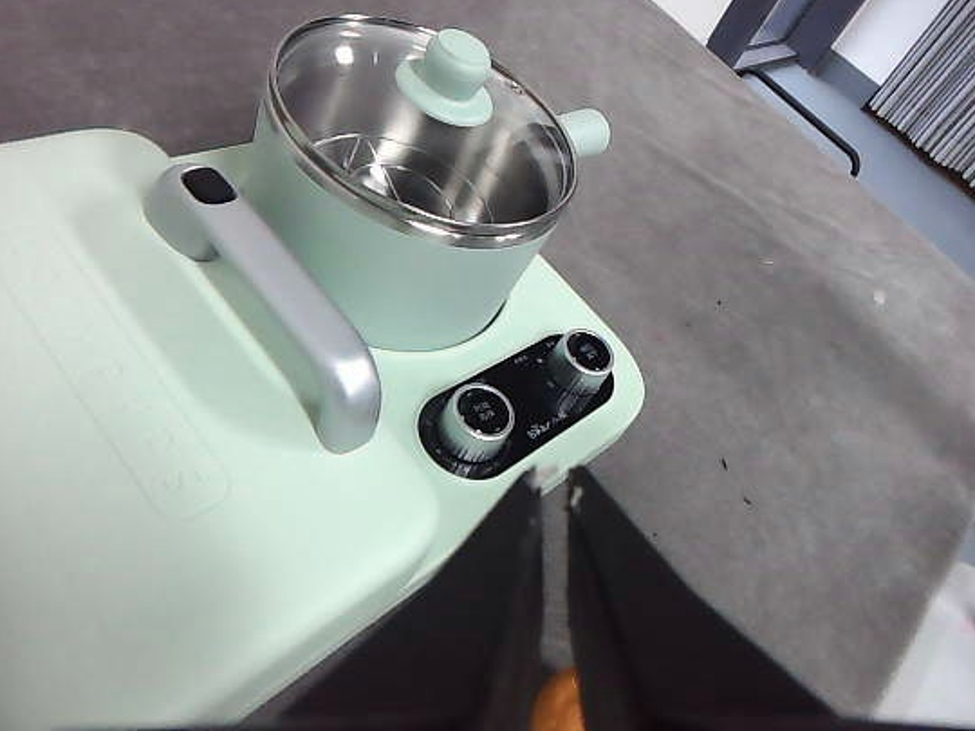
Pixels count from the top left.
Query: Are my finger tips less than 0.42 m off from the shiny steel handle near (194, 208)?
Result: Yes
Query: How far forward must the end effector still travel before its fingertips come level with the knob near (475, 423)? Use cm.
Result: 23.3 cm
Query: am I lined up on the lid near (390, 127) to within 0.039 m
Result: No
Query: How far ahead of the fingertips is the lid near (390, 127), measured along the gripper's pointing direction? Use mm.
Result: 370 mm
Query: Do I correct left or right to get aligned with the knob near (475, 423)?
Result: Left
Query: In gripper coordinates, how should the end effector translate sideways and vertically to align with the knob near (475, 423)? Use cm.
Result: Left 3.8 cm; down 11.7 cm
